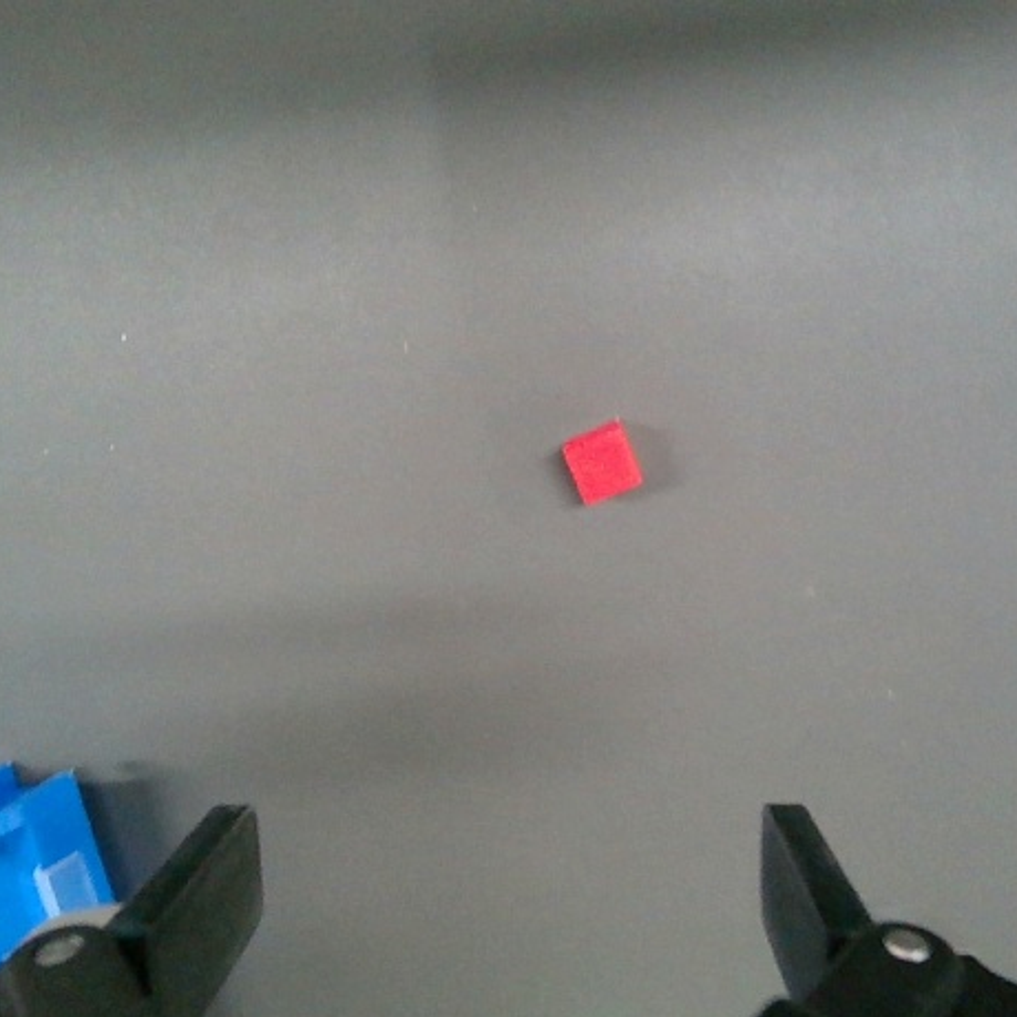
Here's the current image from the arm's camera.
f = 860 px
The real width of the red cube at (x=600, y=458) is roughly 0.038m.
